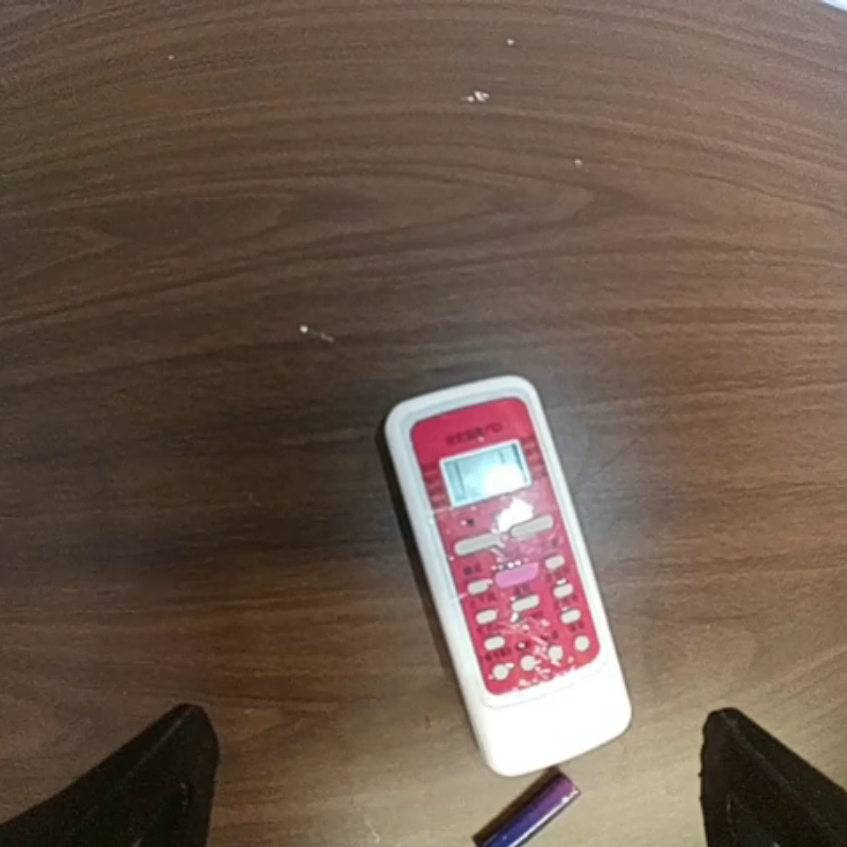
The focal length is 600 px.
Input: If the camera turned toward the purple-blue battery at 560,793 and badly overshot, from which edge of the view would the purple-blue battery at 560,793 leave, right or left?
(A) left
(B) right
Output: (A) left
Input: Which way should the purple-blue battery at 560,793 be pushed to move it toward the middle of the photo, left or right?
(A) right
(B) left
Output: (B) left
